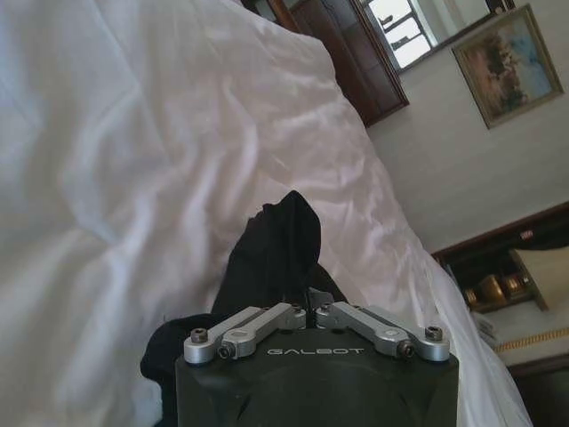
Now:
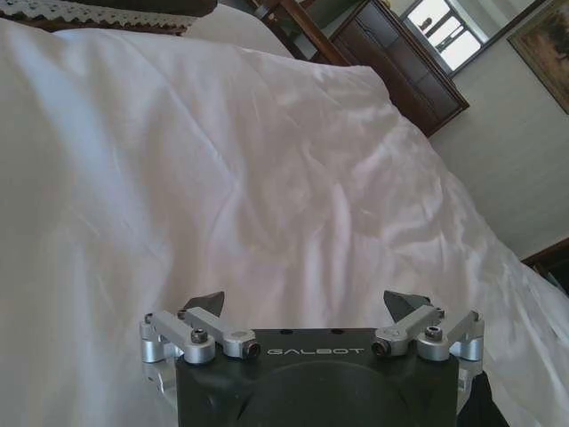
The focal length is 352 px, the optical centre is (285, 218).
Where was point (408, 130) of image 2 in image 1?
[345, 109]
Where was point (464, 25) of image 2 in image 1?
[421, 28]
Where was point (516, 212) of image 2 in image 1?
[433, 210]
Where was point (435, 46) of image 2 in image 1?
[390, 43]
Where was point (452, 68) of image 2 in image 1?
[401, 66]
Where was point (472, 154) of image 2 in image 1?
[405, 150]
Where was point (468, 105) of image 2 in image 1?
[408, 103]
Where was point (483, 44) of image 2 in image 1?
[432, 48]
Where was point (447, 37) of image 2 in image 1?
[404, 37]
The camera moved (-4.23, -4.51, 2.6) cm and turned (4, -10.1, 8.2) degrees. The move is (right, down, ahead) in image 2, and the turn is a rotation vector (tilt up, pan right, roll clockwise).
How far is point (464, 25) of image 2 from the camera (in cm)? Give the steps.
In image 1: (421, 28)
Lens distortion: small
With the camera's turn undone = (421, 28) rotated by (-4, 10.1, -8.2) degrees = (462, 23)
Shift in x = 462 − 464 = -2 px, too small to triangulate
Depth ≈ 277.6 cm
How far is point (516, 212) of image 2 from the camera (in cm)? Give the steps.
In image 1: (433, 210)
Lens distortion: small
With the camera's turn undone = (433, 210) rotated by (-4, 10.1, -8.2) degrees = (511, 207)
Shift in x = 511 − 516 = -5 px, too small to triangulate
Depth ≈ 315.6 cm
